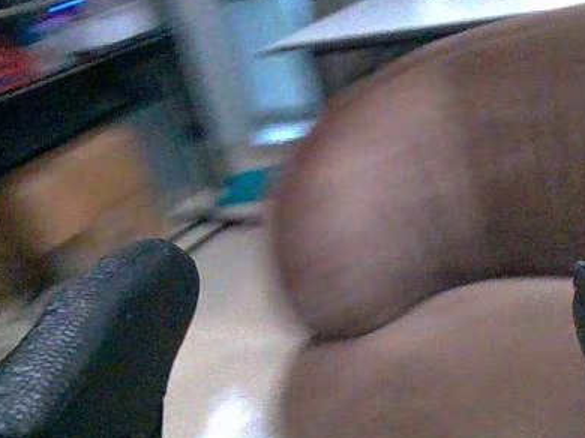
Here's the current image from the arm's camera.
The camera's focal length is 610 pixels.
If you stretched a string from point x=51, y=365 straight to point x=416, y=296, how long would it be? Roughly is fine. roughly 88 cm
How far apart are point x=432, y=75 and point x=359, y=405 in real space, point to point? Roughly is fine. roughly 49 cm
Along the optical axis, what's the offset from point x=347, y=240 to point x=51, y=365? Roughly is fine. roughly -78 cm
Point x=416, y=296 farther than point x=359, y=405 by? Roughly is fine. roughly 15 cm
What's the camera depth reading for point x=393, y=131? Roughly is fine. roughly 89 cm
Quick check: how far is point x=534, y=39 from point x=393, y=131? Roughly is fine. roughly 25 cm
